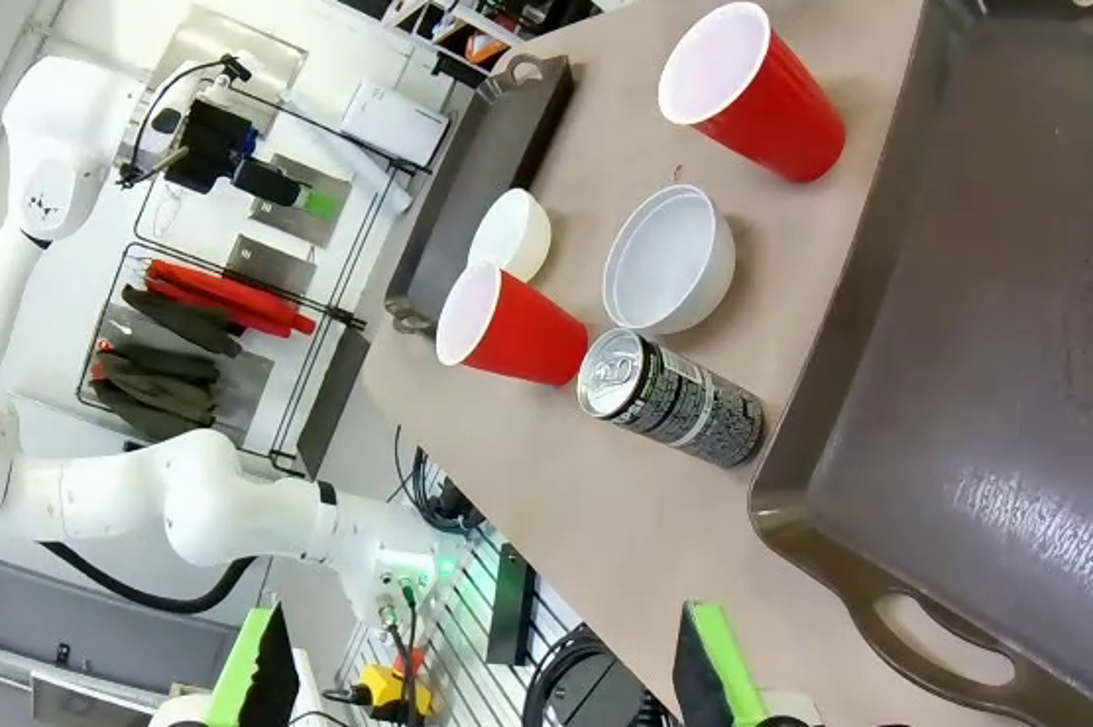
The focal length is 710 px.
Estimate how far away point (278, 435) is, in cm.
452.9
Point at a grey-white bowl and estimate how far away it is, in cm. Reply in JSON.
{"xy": [671, 254], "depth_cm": 52.8}
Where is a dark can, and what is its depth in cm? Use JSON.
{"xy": [671, 399], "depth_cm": 37.8}
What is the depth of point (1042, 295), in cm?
26.7
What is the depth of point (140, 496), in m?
0.831
